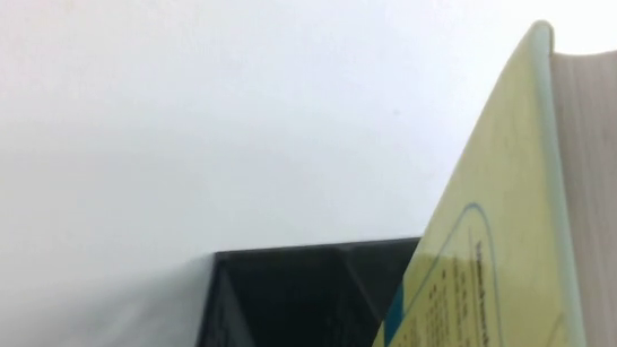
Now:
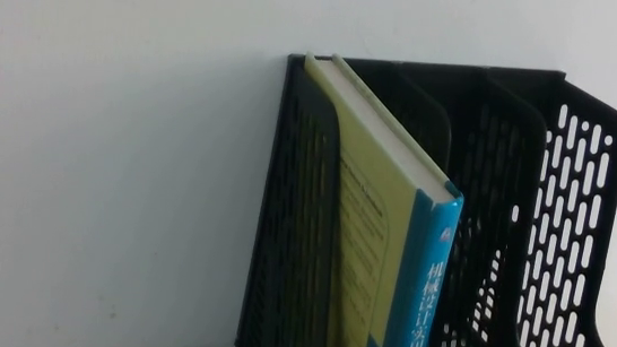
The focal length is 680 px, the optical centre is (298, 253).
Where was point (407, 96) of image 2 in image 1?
[340, 287]
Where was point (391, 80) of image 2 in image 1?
[324, 266]
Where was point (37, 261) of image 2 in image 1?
out of view
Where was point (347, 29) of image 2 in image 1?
[275, 221]
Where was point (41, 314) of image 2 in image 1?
out of view
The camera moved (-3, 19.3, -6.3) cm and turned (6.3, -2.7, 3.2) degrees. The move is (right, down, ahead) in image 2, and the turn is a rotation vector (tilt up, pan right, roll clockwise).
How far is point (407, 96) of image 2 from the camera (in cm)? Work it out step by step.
In image 1: (340, 287)
Lens distortion: small
With the camera's turn undone = (340, 287) rotated by (-6.3, 2.7, -3.2) degrees = (377, 360)
Disparity in y = 360 − 96 = 264 px
Pixels from centre = 360 − 253 = 107 px
Depth = (focal length × move down − pixels from centre × move ahead) / disparity = (680 × 19.3 − 107 × (-6.3)) / 264 = (13124 − (-674.1)) / 264 = 13798.1 / 264 = 52.3 cm
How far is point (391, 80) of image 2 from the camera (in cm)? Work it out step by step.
In image 1: (324, 266)
Lens distortion: small
With the camera's turn undone = (324, 266) rotated by (-6.3, 2.7, -3.2) degrees = (359, 339)
Disparity in y = 339 − 80 = 259 px
Pixels from centre = 339 − 253 = 86 px
Depth = (focal length × move down − pixels from centre × move ahead) / disparity = (680 × 19.3 − 86 × (-6.3)) / 259 = (13124 − (-541.8)) / 259 = 13665.8 / 259 = 52.8 cm
